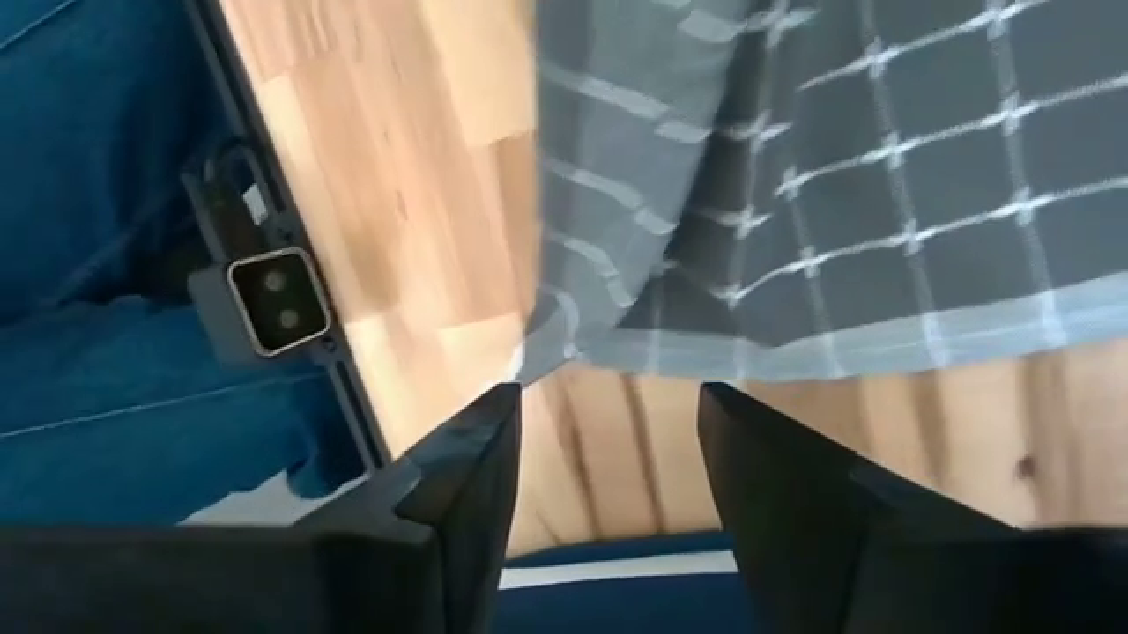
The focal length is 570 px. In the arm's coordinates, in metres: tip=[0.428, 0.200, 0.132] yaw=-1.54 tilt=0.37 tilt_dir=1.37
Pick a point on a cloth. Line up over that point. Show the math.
Cloth: pixel (836, 164)
Going straight down, the gripper lands at: (704, 288)
Gap right in the image ≈ 0.040 m
Gap up in the image ≈ 0.046 m
Image right, in the arm's axes = (cos(yaw), sin(yaw)) = (cos(-1.54), sin(-1.54)) = (0.031, -1.000)
Image up, in the arm's axes = (-sin(yaw), cos(yaw)) = (1.000, 0.031)
Move = gap right × image right + gap up × image up = 0.040 × (0.031, -1.000) + 0.046 × (1.000, 0.031) = (0.047, -0.039) m
Target = tip + move = (0.428, 0.200) + (0.047, -0.039) = (0.475, 0.161) m
Length of the move = √(0.047² + (-0.039)²) = 0.061 m
Lined up to begin with (within 0.02 m)? 0.061 ≥ 0.02, so no
